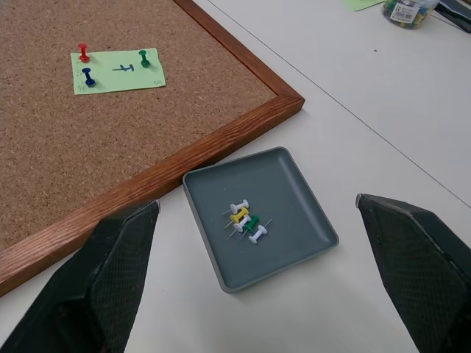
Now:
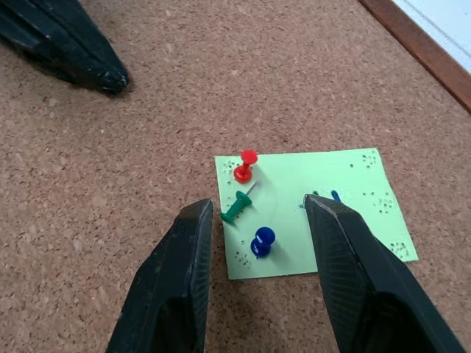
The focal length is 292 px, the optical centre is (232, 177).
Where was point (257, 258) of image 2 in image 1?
[89, 87]
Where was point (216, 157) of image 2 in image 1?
[71, 53]
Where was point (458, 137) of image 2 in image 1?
[202, 43]
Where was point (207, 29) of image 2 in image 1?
[71, 3]
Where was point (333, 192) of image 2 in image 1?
[130, 64]
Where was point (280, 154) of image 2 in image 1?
[105, 51]
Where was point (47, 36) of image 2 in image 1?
out of view
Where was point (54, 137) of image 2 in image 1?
out of view
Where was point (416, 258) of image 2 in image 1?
[167, 85]
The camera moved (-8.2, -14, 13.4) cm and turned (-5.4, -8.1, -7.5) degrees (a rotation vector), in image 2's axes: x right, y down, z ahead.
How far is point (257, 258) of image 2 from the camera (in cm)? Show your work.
Same point in image 1: (89, 87)
Lens distortion: small
With the camera's turn undone = (89, 87) rotated by (5.4, 8.1, 7.5) degrees = (147, 47)
Shift in y = 47 − 258 = -211 px
Pixels from centre = 47 − 177 = -130 px
Depth = (focal length × move down − pixels from centre × move ahead) ÷ shift = (292 × (-14) − (-130) × 13.4) ÷ (-211) = (-4088 − (-1742)) ÷ (-211) = -2346 ÷ (-211) = 11.1 cm
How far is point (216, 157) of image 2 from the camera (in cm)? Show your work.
Same point in image 1: (71, 53)
Lens distortion: small
With the camera's turn undone = (71, 53) rotated by (5.4, 8.1, 7.5) degrees = (134, 11)
Shift in y = 11 − 157 = -146 px
Pixels from centre = 11 − 177 = -166 px
Depth = (focal length × move down − pixels from centre × move ahead) ÷ shift = (292 × (-14) − (-166) × 13.4) ÷ (-146) = (-4088 − (-2224.4)) ÷ (-146) = -1863.6 ÷ (-146) = 12.8 cm
